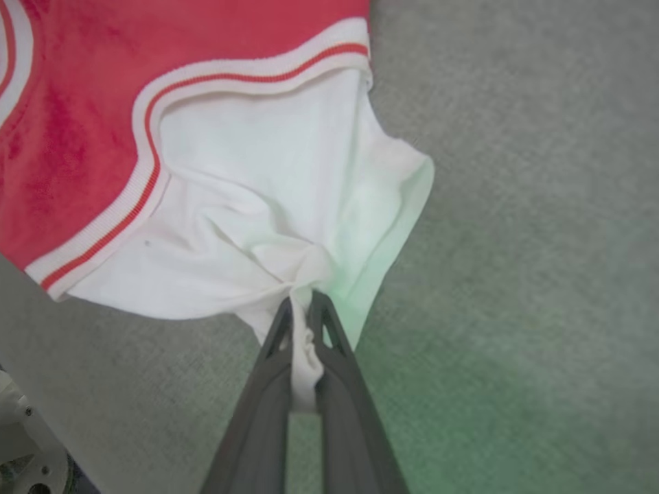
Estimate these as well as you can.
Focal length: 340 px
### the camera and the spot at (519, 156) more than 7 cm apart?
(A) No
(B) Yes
B

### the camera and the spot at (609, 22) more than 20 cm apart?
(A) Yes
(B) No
B

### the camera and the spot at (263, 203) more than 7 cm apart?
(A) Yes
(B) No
A

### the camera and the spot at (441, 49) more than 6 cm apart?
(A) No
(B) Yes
B

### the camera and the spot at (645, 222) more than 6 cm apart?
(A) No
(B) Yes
B

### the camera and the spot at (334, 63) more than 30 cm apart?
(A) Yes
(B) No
B

